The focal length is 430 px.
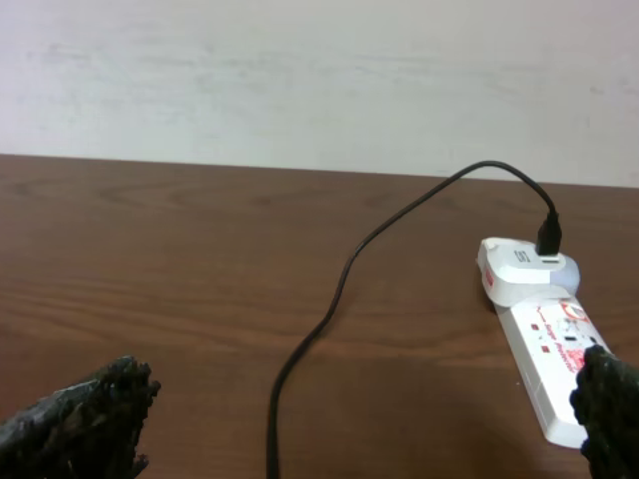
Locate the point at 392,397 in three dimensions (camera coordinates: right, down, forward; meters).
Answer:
(0.049, 0.107, 0.289)

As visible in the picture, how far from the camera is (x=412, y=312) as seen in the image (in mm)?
362

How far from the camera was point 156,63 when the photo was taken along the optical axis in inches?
22.54

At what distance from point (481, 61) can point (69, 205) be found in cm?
53.1

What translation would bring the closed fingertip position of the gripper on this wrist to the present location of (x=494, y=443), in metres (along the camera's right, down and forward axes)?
(0.101, 0.091, 0.162)

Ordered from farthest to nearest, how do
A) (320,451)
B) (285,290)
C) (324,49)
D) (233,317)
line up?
(324,49)
(285,290)
(233,317)
(320,451)

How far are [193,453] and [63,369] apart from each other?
0.409 ft

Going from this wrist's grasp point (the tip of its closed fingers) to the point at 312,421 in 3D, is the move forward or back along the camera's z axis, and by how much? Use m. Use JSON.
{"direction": "forward", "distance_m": 0.180}

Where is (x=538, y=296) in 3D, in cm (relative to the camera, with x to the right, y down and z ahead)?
(17.1, 4.4, 32.4)

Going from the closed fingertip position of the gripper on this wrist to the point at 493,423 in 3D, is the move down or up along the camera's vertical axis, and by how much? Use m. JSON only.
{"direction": "down", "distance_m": 0.084}

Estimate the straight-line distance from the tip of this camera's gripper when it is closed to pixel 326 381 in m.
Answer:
0.217

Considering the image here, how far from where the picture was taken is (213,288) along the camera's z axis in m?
0.393

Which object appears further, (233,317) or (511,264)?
(233,317)

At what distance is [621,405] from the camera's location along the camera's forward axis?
0.076m

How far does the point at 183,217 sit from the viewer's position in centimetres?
50.3

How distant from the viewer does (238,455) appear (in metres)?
0.256

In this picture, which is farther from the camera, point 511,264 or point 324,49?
point 324,49

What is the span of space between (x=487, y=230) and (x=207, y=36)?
41.8 centimetres

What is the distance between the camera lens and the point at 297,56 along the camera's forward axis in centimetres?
55.0

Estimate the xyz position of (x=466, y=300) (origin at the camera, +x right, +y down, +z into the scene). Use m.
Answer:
(0.131, 0.054, 0.374)

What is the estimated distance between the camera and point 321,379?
303 millimetres

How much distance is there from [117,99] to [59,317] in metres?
0.354

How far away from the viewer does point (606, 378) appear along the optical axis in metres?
0.081

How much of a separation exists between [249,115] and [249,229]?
0.195 meters

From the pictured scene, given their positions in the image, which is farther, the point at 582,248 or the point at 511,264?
the point at 582,248

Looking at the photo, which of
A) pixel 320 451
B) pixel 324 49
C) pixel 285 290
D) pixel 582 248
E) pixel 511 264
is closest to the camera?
pixel 320 451

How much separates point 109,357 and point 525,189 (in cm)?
51.9
